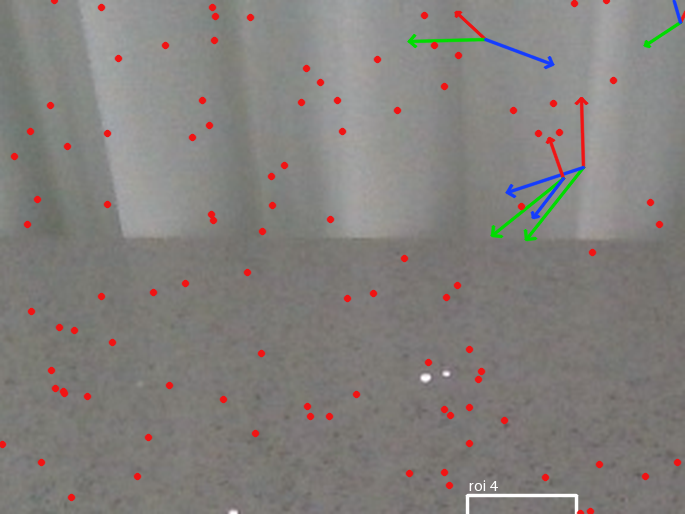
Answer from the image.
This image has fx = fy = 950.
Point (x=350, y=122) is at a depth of 63.9 cm.
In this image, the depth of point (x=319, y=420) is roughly 46.1 cm.
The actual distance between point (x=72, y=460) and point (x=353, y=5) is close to 32.3 cm.
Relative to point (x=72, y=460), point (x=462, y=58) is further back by 18.7 cm.
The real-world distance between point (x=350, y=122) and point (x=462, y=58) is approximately 8.3 cm.
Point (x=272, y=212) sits 69.8 cm from the camera.
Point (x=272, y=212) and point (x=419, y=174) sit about 11.3 cm from each other.
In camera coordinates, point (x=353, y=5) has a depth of 61.0 cm.
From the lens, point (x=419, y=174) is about 65.4 cm away.
